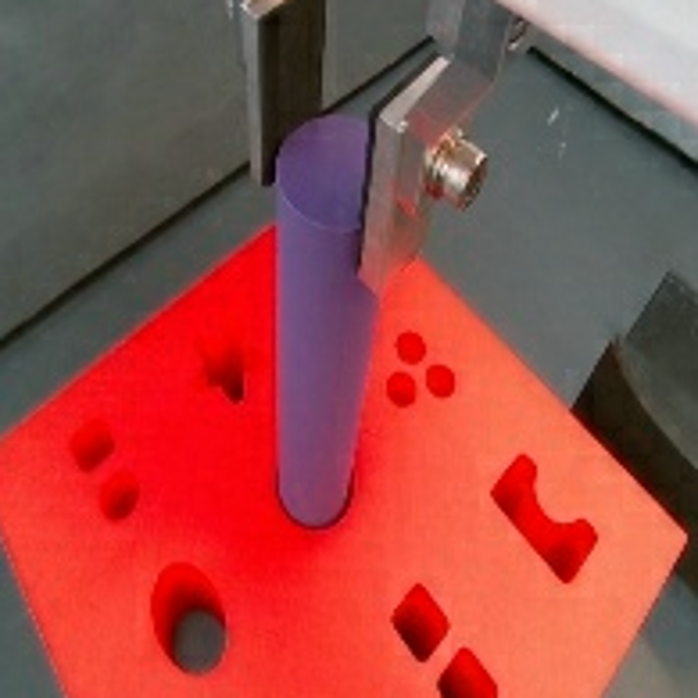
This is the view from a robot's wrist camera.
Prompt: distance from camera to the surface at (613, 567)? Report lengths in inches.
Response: It's 9.9 inches away.

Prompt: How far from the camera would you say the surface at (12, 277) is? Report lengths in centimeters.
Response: Maybe 32.5 centimeters.

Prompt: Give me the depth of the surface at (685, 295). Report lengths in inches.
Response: I'd say 13.5 inches.

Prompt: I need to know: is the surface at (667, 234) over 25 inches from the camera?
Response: no

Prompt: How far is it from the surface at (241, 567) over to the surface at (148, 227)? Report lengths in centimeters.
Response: Approximately 21.0 centimeters.

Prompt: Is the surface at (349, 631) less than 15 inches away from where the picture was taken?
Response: yes

